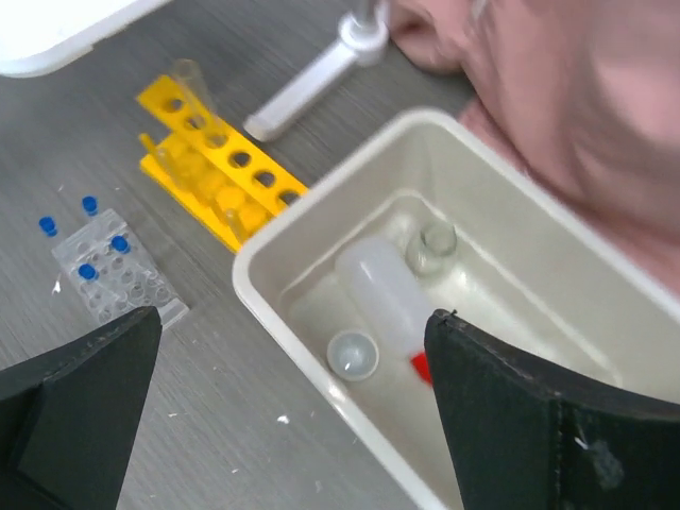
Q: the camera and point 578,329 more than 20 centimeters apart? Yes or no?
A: Yes
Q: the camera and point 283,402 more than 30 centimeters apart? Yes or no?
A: Yes
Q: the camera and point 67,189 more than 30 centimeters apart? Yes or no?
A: Yes
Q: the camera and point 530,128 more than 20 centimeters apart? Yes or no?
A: Yes
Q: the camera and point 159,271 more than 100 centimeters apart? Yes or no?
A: No
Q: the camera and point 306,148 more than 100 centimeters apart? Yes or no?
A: No
